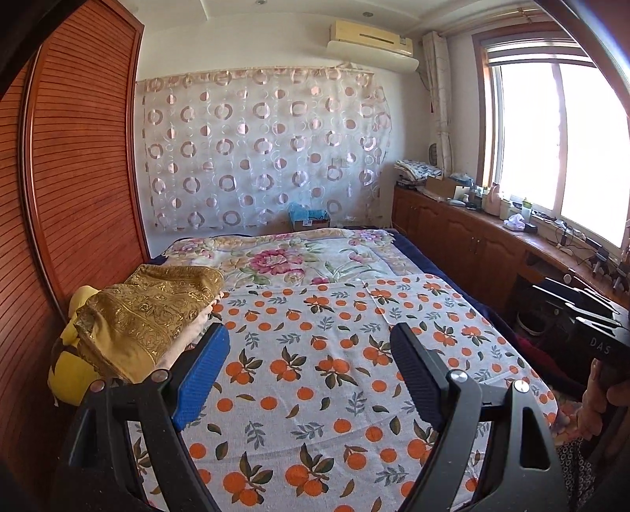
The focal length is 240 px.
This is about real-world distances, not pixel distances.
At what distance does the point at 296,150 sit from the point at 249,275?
1299 mm

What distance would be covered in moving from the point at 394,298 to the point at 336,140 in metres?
1.804

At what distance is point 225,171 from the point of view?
179.7cm

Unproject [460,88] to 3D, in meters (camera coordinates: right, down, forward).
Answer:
(1.295, -1.520, 1.363)

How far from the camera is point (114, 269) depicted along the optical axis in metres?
0.768

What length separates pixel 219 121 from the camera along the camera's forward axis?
1597 mm

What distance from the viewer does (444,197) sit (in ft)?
5.260

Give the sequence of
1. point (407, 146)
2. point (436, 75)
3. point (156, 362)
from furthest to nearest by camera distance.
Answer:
point (407, 146) > point (436, 75) > point (156, 362)

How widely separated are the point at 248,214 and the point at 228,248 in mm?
790

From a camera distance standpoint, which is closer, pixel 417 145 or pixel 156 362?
pixel 156 362

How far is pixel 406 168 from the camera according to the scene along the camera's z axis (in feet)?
6.195

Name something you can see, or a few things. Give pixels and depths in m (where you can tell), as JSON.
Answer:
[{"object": "orange-print cloth", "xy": [315, 355], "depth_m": 0.323}, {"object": "air conditioner", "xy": [373, 39]}, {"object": "bright window", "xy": [551, 138]}, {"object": "bed", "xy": [433, 308], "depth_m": 0.417}, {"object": "floral blanket", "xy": [283, 256], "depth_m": 1.212}, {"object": "cluttered wooden counter", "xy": [491, 232], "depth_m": 1.175}]

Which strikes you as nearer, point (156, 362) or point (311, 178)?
point (156, 362)

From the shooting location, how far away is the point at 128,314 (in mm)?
255

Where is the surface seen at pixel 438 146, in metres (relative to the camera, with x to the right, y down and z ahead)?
(1.147, -1.055, 1.755)

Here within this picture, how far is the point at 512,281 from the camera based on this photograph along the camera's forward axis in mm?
1052

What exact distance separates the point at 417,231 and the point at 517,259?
3.147 feet

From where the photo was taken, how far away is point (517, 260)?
1001 mm
